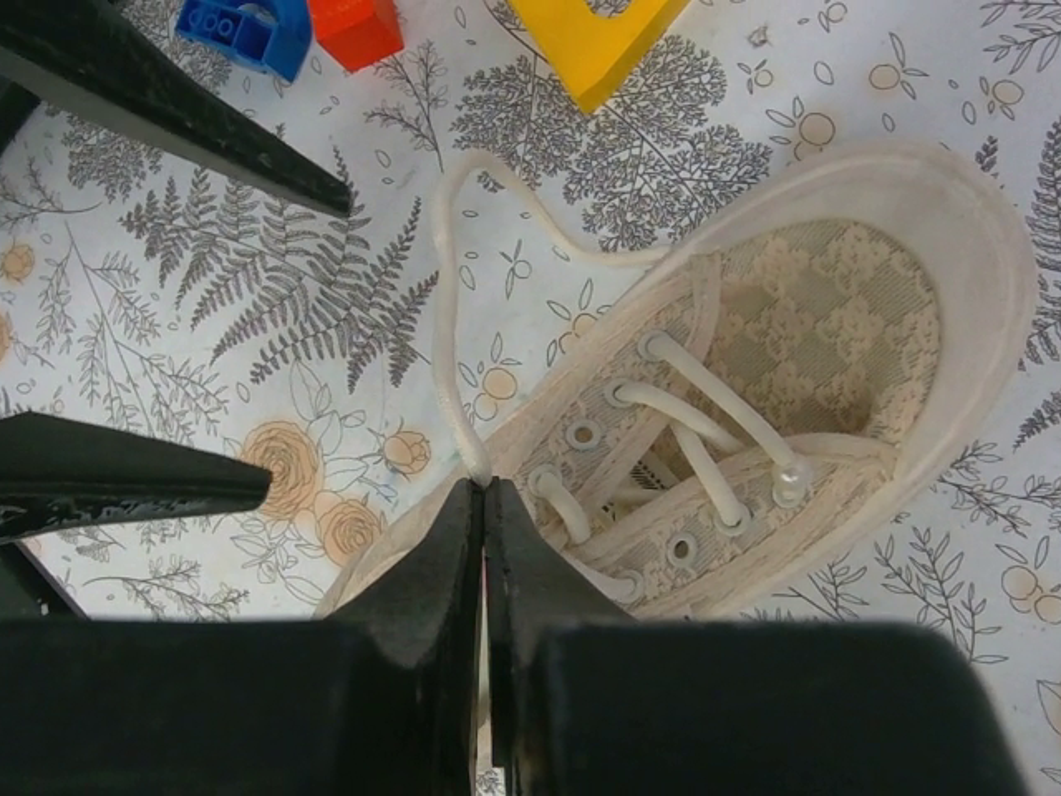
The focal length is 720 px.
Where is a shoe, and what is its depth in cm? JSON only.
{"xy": [773, 393], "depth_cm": 19.9}
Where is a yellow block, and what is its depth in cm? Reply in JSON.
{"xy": [592, 45], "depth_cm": 23.6}
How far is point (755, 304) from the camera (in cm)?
19.7
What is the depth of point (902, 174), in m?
0.174
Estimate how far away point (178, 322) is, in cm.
30.6
